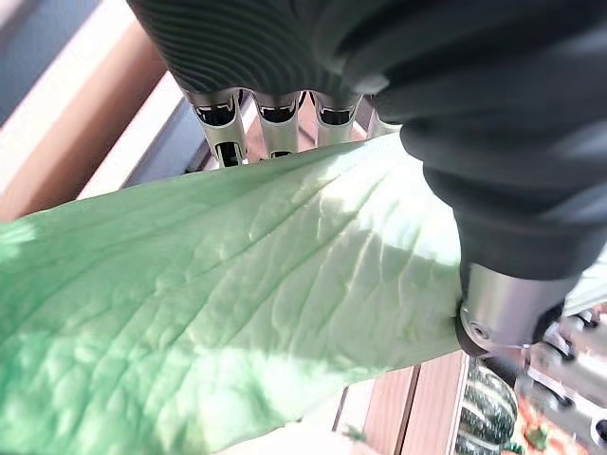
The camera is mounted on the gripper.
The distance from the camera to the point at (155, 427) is 11.0 centimeters.
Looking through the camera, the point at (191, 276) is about 12.8 centimeters away.
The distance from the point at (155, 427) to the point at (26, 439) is 4.8 centimeters.
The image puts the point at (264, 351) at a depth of 11.8 centimeters.
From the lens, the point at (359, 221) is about 13.8 centimeters away.
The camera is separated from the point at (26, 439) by 10.8 centimeters.
